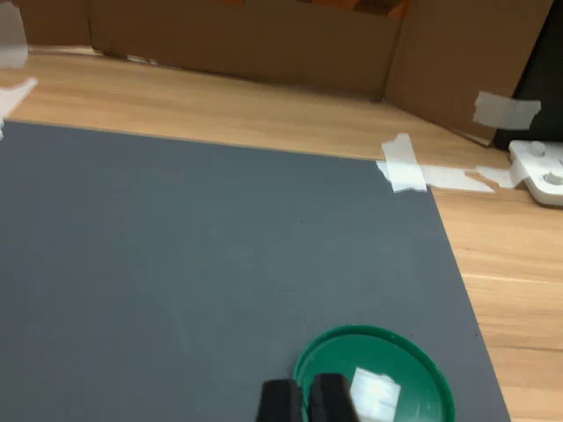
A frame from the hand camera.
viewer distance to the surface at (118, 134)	46.5 cm
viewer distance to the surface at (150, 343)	30.3 cm
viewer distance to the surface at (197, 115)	51.0 cm
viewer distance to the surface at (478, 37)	48.7 cm
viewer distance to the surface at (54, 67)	55.0 cm
